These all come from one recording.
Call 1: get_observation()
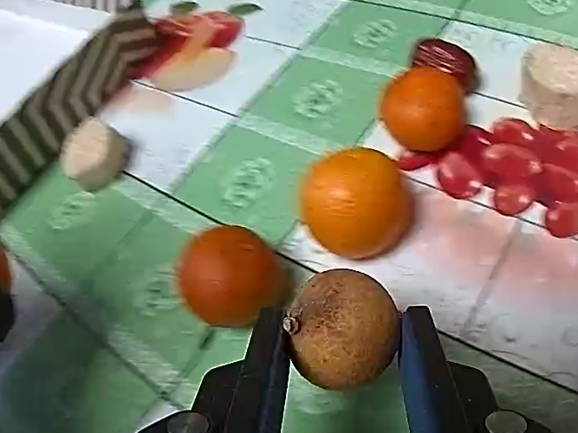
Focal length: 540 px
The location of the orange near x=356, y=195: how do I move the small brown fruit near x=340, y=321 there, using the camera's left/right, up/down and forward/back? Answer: 0.005 m to the right, then 0.026 m up, then 0.042 m forward
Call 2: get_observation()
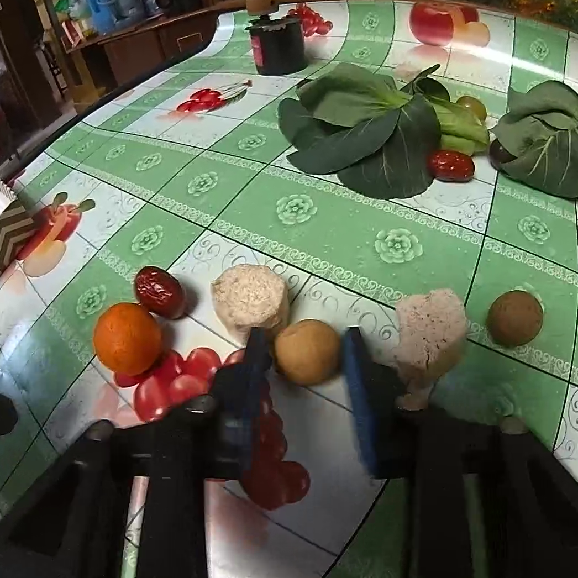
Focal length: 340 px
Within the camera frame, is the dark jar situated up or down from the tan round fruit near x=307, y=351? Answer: up
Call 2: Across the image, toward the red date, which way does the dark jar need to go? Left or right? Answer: left
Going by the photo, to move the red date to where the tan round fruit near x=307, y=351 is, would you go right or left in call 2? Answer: right
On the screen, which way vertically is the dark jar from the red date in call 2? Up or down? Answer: up
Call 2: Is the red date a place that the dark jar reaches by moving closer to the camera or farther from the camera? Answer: closer
